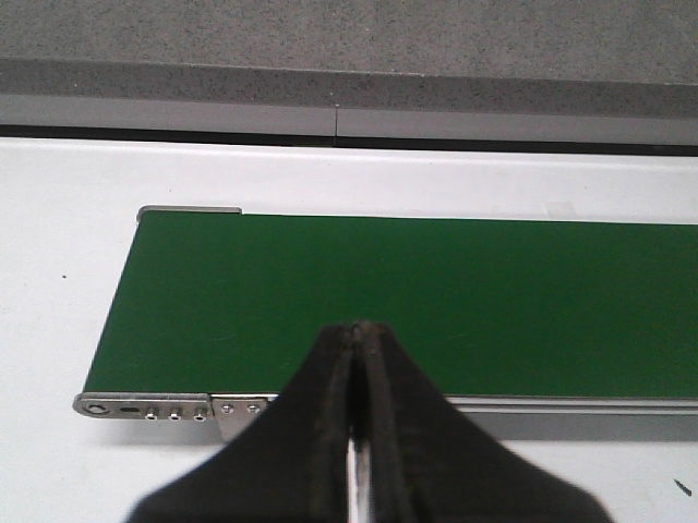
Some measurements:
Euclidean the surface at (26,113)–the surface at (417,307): 45.1 cm
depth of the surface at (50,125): 56.5 cm
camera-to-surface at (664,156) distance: 59.7 cm
